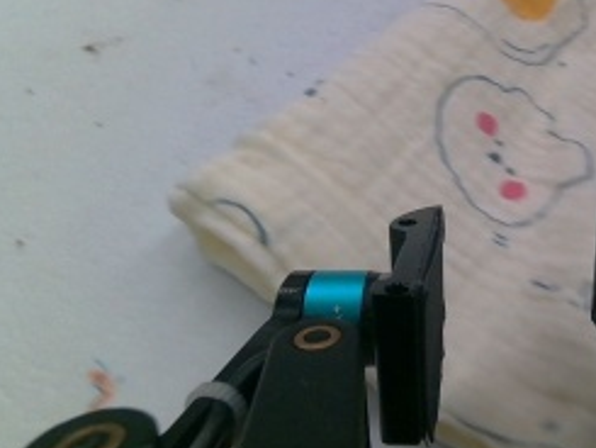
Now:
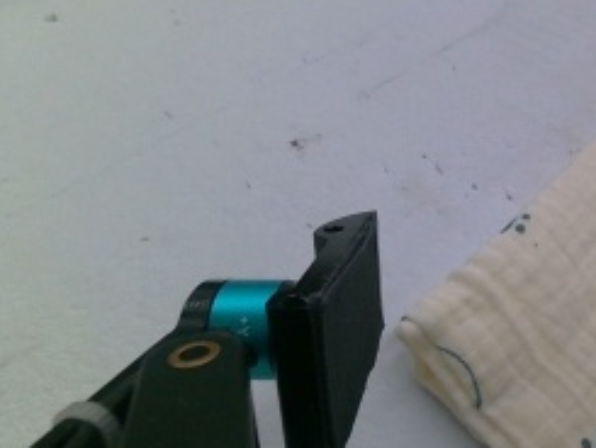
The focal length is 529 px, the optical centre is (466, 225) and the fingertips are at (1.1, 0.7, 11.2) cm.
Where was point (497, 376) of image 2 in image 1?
[284, 210]
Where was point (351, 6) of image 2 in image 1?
out of view
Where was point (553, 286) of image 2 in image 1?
[345, 133]
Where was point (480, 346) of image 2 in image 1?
[259, 188]
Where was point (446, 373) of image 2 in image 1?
[219, 221]
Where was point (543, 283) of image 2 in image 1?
[333, 132]
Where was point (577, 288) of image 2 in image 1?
[376, 135]
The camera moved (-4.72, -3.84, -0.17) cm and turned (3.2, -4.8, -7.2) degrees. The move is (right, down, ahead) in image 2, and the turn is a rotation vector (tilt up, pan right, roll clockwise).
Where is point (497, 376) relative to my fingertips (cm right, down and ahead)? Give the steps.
In image 1: (284, 210)
Lens distortion: small
With the camera's turn undone = (284, 210) rotated by (-3.2, 4.8, 7.2) degrees = (334, 220)
Disparity in x = 334 - 497 = -163 px
Pixels from centre = 334 - 466 = -132 px
Depth = (focal length * move right - pixels from centre * move ahead) / disparity = (529 * (-4.72) - (-132) * (-0.17)) / (-163) = (-2496.88 - 22.44) / (-163) = -2519.32 / (-163) = 15.5 cm
Right of the camera = (x - centre x) * depth / focal length = (497 - 466) * 15.5 / 529 = 0.9 cm
Down from the camera = (y - centre y) * depth / focal length = (376 - 225) * 15.5 / 529 = 4.4 cm
From the fingertips = (right, down, depth) - fingertips = (0.9, 4.4, 15.5) - (1.1, 0.7, 11.2) = (-0.2, 3.7, 4.3) cm
Between the fingers? no
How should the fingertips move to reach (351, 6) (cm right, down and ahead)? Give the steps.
In image 1: out of view, so can't triangulate
Depth by eye ≈ 28.7 cm
Right of the camera = (x - centre x) * depth / focal length = (351 - 466) * 28.7 / 529 = -6.2 cm
Down from the camera = (y - centre y) * depth / focal length = (6 - 225) * 28.7 / 529 = -11.9 cm
From the fingertips = (right, down, depth) - fingertips = (-6.2, -11.9, 28.7) - (1.1, 0.7, 11.2) = (-7.3, -12.6, 17.5) cm
Between the fingers? no
